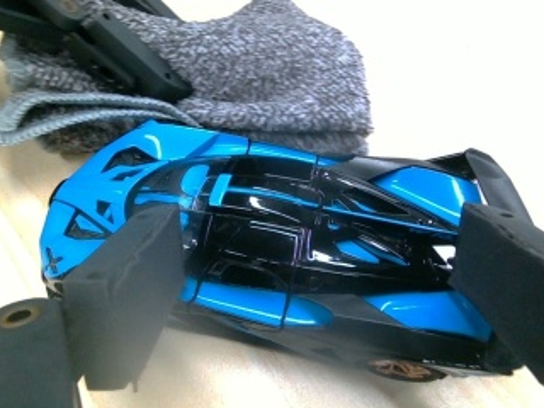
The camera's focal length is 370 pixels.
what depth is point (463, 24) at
22.3 centimetres.

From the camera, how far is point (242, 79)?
14.0 centimetres.

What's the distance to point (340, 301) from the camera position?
9.5 centimetres.

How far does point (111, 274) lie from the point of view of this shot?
6.2 centimetres.

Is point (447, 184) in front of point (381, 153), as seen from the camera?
Yes.

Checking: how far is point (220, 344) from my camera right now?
11.5 centimetres.

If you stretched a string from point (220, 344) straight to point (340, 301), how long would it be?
4.3 centimetres.

